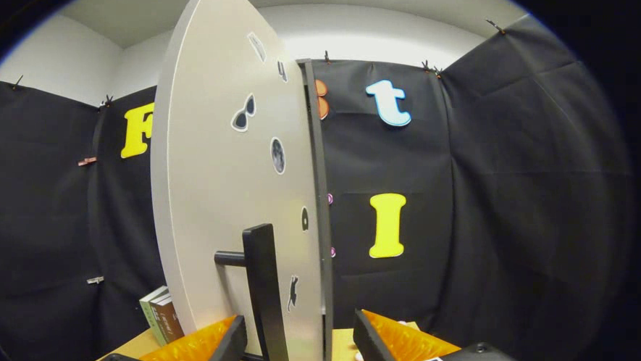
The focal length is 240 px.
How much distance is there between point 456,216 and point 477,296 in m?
0.495

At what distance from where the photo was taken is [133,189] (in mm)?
922

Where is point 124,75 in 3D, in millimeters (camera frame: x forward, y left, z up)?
(1031, 1260, 918)

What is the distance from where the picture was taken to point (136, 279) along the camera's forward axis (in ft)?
2.828

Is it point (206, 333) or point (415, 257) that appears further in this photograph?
point (415, 257)

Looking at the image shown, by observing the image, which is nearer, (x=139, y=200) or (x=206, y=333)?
(x=206, y=333)

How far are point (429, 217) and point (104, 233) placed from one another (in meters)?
1.728

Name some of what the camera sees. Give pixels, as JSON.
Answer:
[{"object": "pale grey cabinet door", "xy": [221, 185]}]

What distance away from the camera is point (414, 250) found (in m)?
1.054

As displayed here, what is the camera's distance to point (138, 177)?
3.055ft

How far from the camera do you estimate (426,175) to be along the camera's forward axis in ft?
3.582

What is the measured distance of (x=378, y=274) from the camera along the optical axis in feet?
3.385

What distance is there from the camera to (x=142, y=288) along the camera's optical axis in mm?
856

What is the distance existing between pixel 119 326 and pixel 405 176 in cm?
193.5

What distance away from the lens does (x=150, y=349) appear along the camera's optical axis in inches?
18.91

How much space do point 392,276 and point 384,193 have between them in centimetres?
46.7

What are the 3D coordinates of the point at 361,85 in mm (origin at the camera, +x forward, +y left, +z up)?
(1114, -218, 562)
